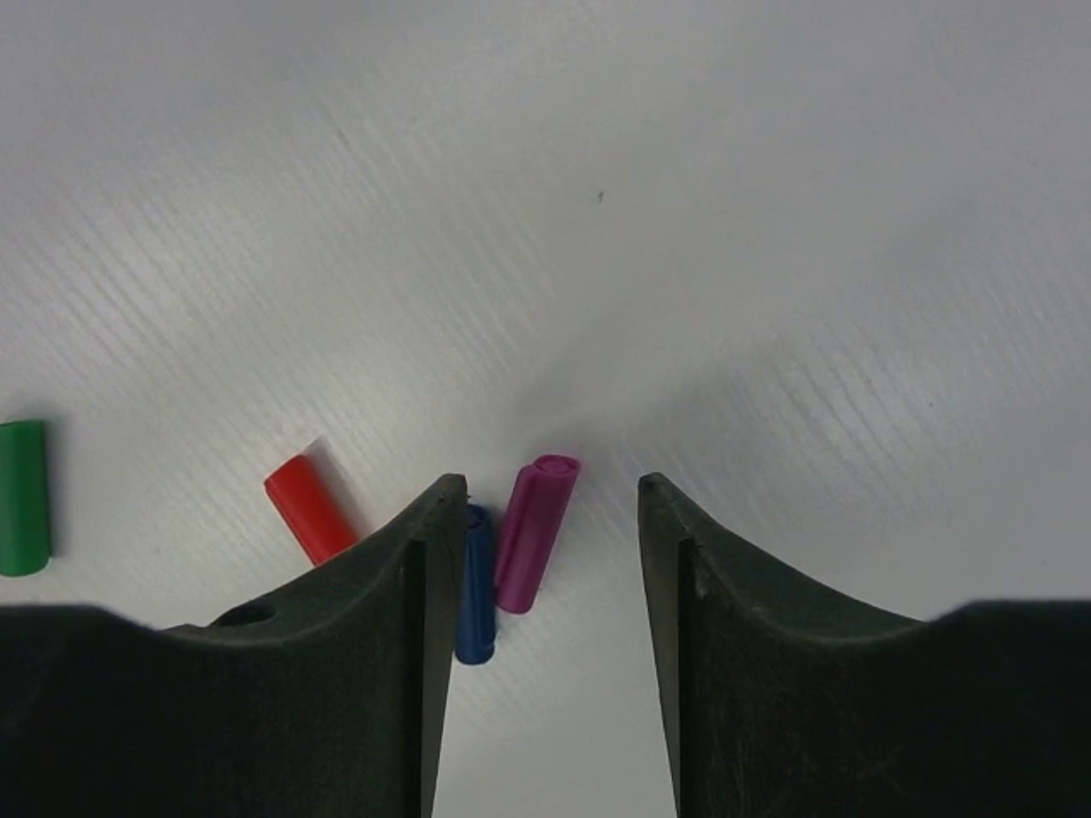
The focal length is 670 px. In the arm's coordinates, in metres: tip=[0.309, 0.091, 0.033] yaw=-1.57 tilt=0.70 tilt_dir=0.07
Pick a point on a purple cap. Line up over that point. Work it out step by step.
Purple cap: pixel (542, 484)
Where the gripper would land: (555, 471)
Offset right in the picture ≈ -0.003 m
Offset up in the picture ≈ -0.003 m
Picture right, in the arm's axes = (cos(yaw), sin(yaw)) = (cos(-1.57), sin(-1.57)) = (0.001, -1.000)
Picture up, in the arm's axes = (-sin(yaw), cos(yaw)) = (1.000, 0.001)
Move = offset right × picture right + offset up × picture up = -0.003 × (0.001, -1.000) + (-0.003) × (1.000, 0.001) = (-0.003, 0.003) m
Goal = tip + move = (0.309, 0.091) + (-0.003, 0.003) = (0.306, 0.094) m
Distance to move = √((-0.003)² + 0.003²) = 0.004 m
Lined up before moving (within 0.02 m)? 0.004 < 0.02, so yes
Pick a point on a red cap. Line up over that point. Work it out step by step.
Red cap: pixel (297, 489)
Where the gripper would land: (555, 471)
Offset right in the picture ≈ -0.064 m
Offset up in the picture ≈ -0.004 m
Picture right, in the arm's axes = (cos(yaw), sin(yaw)) = (cos(-1.57), sin(-1.57)) = (0.001, -1.000)
Picture up, in the arm's axes = (-sin(yaw), cos(yaw)) = (1.000, 0.001)
Move = offset right × picture right + offset up × picture up = -0.064 × (0.001, -1.000) + (-0.004) × (1.000, 0.001) = (-0.004, 0.064) m
Goal = tip + move = (0.309, 0.091) + (-0.004, 0.064) = (0.305, 0.155) m
Distance to move = √((-0.004)² + 0.064²) = 0.064 m
Lined up before moving (within 0.02 m)? 0.064 ≥ 0.02, so no
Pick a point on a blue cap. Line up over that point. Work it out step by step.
Blue cap: pixel (474, 643)
Where the gripper would land: (555, 471)
Offset right in the picture ≈ -0.022 m
Offset up in the picture ≈ -0.046 m
Picture right, in the arm's axes = (cos(yaw), sin(yaw)) = (cos(-1.57), sin(-1.57)) = (0.001, -1.000)
Picture up, in the arm's axes = (-sin(yaw), cos(yaw)) = (1.000, 0.001)
Move = offset right × picture right + offset up × picture up = -0.022 × (0.001, -1.000) + (-0.046) × (1.000, 0.001) = (-0.046, 0.022) m
Goal = tip + move = (0.309, 0.091) + (-0.046, 0.022) = (0.263, 0.113) m
Distance to move = √((-0.046)² + 0.022²) = 0.051 m
Lined up before moving (within 0.02 m)? 0.051 ≥ 0.02, so no
